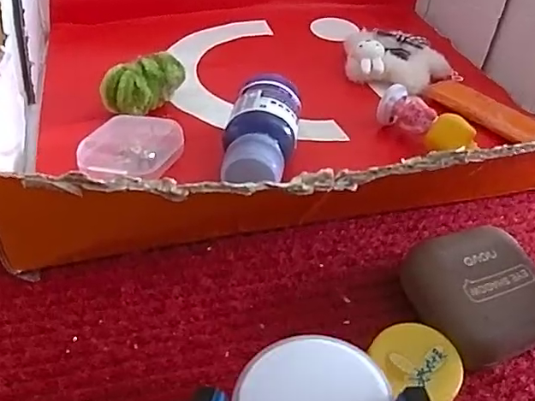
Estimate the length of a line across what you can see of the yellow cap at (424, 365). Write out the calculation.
True span ≈ 2.9 cm
Endpoints: (372, 340), (462, 384)
Apparent span = sqrt((462 - 372)^2 + (384 - 340)^2) = 100 px
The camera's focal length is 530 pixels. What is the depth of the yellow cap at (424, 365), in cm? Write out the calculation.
Depth = focal length * true span / apparent span = 530 * 2.9 / 100 = 15.4 cm
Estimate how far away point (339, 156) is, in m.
0.216
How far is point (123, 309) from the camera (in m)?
0.156
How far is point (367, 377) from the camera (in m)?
0.124
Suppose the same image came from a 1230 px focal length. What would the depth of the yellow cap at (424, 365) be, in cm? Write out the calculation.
Depth = focal length * true span / apparent span = 1230 * 2.9 / 100 = 35.7 cm
